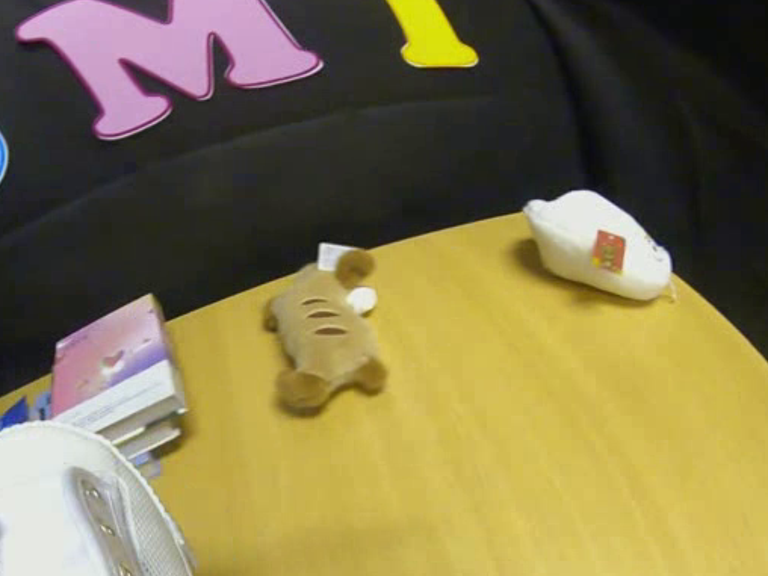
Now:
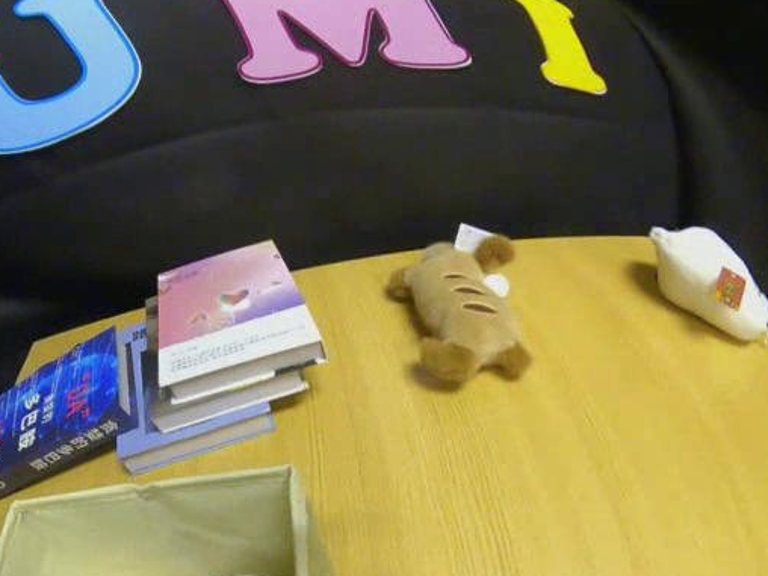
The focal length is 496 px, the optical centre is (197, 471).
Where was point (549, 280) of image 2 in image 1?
[424, 279]
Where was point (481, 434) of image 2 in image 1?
[342, 454]
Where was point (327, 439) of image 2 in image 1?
[201, 480]
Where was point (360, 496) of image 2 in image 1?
[230, 526]
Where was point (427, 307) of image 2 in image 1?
[286, 337]
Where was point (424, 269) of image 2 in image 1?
[286, 298]
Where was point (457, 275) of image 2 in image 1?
[314, 300]
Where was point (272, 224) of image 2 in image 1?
[157, 271]
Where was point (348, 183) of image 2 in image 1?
[218, 221]
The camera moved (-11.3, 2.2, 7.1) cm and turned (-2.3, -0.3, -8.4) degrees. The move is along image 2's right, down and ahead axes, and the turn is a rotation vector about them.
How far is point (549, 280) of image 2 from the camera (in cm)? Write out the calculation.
Same point in image 1: (424, 279)
Lens distortion: too large to triangulate
Estimated depth ≈ 47.8 cm
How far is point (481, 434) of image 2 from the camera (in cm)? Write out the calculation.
Same point in image 1: (342, 454)
Lens distortion: too large to triangulate
Estimated depth ≈ 39.5 cm
